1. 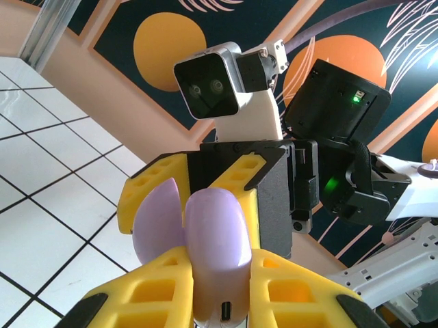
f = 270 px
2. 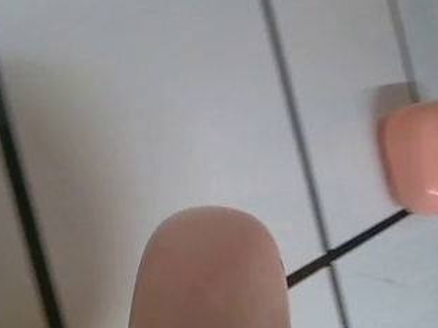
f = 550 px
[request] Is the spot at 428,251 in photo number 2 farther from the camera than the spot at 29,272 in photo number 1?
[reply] nope
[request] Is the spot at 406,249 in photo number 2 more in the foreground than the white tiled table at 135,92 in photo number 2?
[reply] nope
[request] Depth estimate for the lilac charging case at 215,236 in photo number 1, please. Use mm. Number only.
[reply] 79
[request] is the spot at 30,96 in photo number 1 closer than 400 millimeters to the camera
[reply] nope
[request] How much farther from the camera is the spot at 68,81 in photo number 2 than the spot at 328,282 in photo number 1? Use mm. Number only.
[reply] 53
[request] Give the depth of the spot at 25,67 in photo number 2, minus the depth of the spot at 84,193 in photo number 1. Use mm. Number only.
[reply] -327
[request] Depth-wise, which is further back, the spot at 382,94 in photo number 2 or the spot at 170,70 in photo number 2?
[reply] spot at 382,94 in photo number 2
